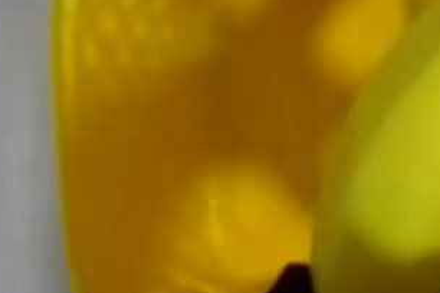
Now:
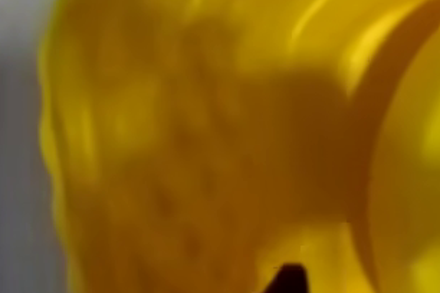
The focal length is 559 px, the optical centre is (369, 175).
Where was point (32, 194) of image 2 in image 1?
[53, 130]
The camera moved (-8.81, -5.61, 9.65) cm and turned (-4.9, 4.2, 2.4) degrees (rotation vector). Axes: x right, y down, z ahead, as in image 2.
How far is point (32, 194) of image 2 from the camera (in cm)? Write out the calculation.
Same point in image 1: (53, 130)
Lens distortion: too large to triangulate
Depth by eye: about 21.2 cm
